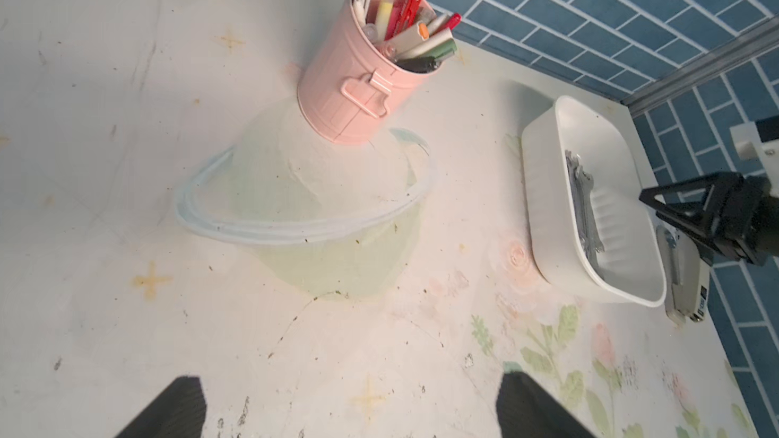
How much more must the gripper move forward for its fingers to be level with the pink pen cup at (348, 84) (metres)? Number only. 0.231
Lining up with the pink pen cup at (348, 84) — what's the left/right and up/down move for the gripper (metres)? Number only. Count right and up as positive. (-0.002, 0.015)
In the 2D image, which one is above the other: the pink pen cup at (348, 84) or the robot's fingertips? the pink pen cup at (348, 84)
